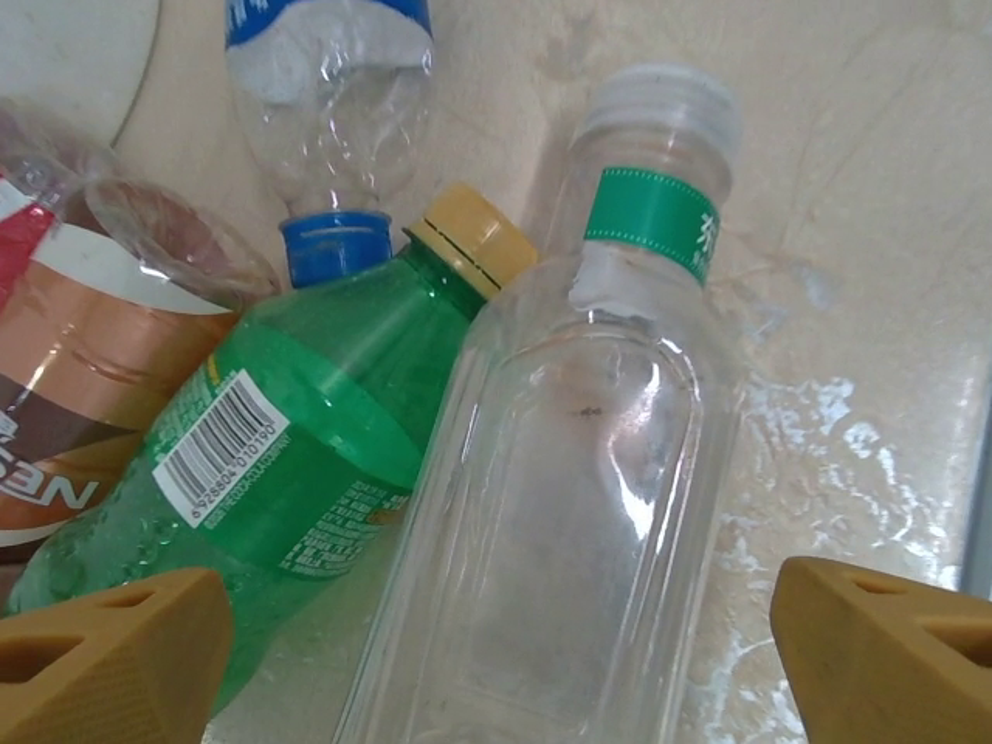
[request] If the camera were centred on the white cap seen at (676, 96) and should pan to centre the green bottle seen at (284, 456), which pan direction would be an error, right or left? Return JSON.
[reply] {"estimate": "right"}
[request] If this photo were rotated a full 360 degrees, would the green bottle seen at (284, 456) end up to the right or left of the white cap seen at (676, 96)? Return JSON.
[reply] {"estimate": "left"}
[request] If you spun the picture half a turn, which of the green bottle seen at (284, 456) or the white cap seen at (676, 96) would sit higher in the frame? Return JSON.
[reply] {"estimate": "the green bottle"}
